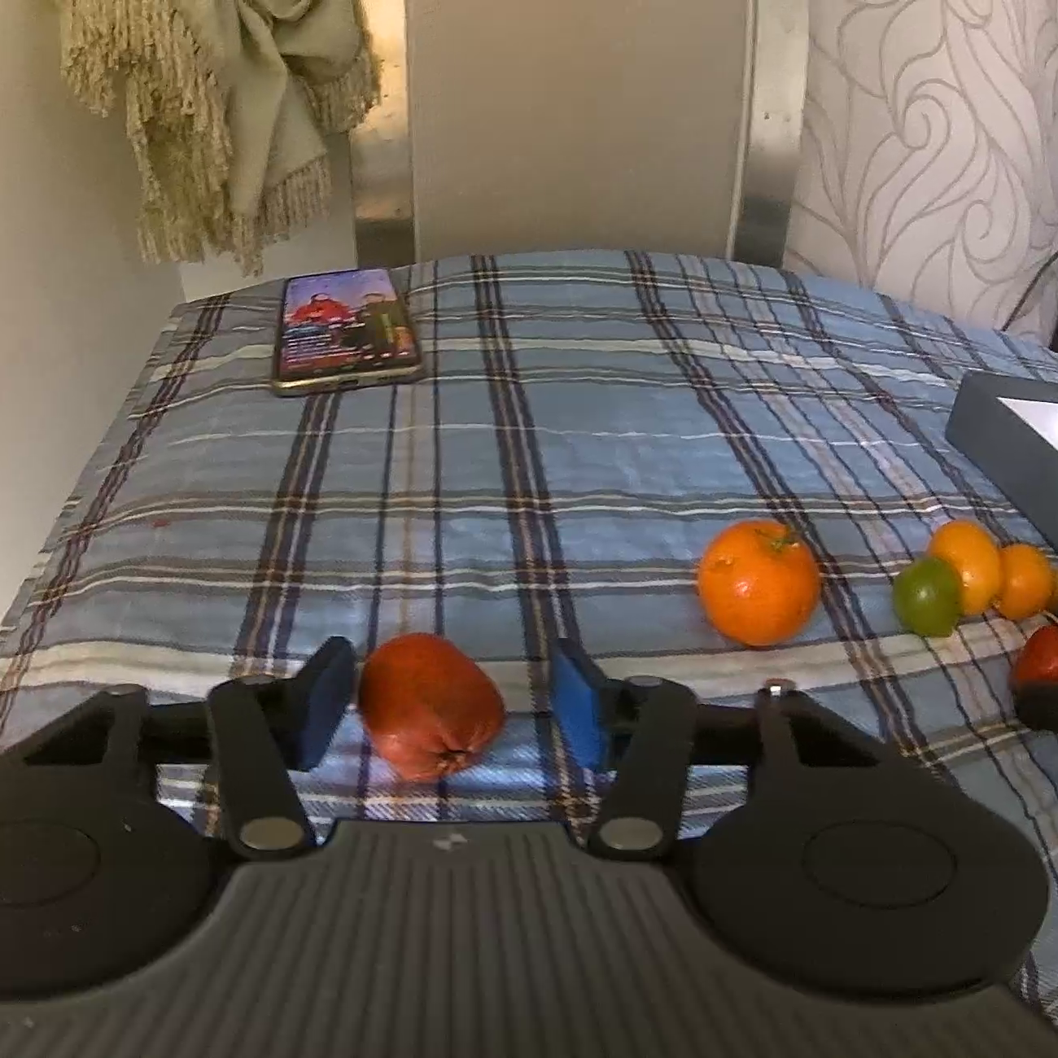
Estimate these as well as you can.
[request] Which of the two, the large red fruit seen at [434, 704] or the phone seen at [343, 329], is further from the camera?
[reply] The phone is the more distant one.
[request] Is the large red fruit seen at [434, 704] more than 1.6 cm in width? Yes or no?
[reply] yes
